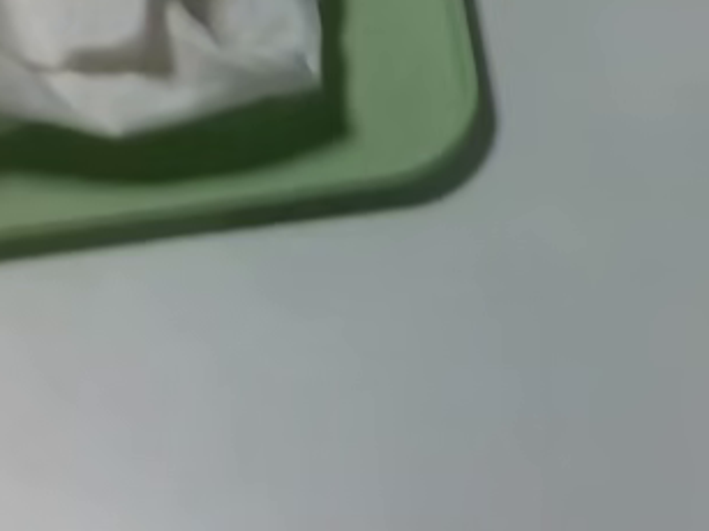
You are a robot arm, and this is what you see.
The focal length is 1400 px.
<question>Tell me the distance from the viewpoint to pixel (195, 460).
a) 364 mm
b) 230 mm
c) 577 mm
d) 915 mm</question>
<answer>a) 364 mm</answer>
<question>At what distance from the camera does pixel (573, 3) appear?
a) 215 mm
b) 777 mm
c) 408 mm
d) 113 mm</question>
<answer>c) 408 mm</answer>
<question>Find the distance between pixel (599, 412) and the camera.
a) 182 mm
b) 357 mm
c) 92 mm</question>
<answer>b) 357 mm</answer>
